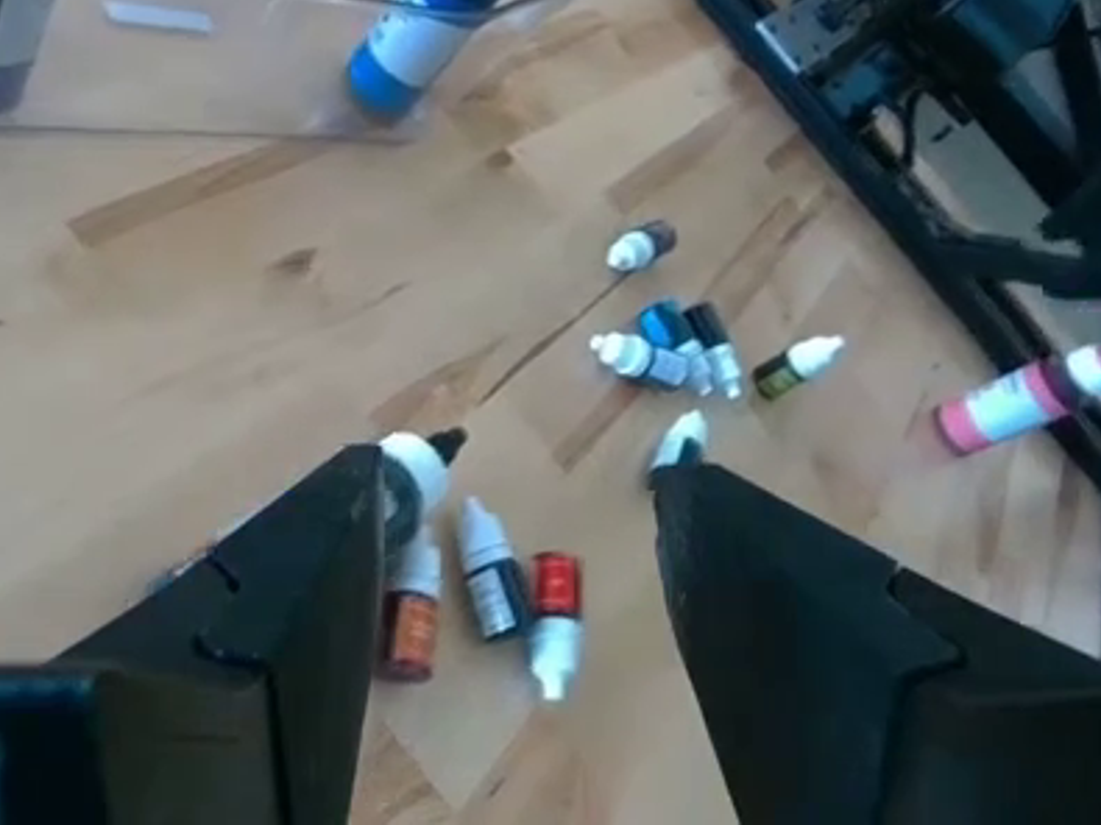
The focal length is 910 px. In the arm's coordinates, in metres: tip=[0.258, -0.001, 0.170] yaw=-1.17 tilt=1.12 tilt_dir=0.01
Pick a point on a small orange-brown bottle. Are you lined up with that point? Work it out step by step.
Small orange-brown bottle: pixel (413, 600)
Going straight down, the gripper lands at: (46, 754)
Offset right in the image ≈ 0.094 m
Offset up in the image ≈ 0.053 m
Image right, in the arm's axes = (cos(yaw), sin(yaw)) = (cos(-1.17), sin(-1.17)) = (0.390, -0.921)
Image up, in the arm's axes = (-sin(yaw), cos(yaw)) = (0.921, 0.390)
Move = offset right × image right + offset up × image up = 0.094 × (0.390, -0.921) + 0.053 × (0.921, 0.390) = (0.085, -0.066) m
Target = tip + move = (0.258, -0.001) + (0.085, -0.066) = (0.343, -0.067) m
Distance to move = √(0.085² + (-0.066)²) = 0.108 m
Lined up (within 0.02 m)? 0.108 ≥ 0.02, so no
